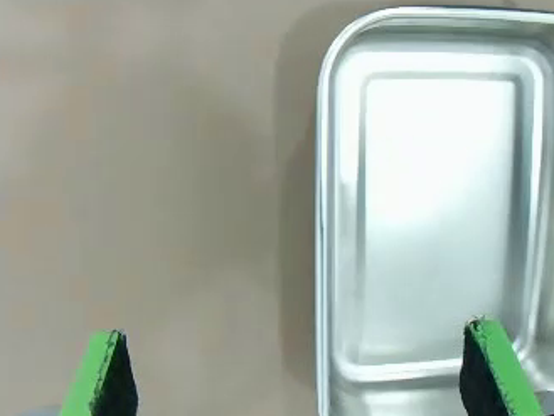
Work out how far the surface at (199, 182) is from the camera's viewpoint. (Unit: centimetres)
Estimated at 26.8 cm.
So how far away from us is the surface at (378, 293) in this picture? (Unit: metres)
That's 0.283 m.
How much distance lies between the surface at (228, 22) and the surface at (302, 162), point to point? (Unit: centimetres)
roughly 6.9 cm
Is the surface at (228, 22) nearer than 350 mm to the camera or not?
yes
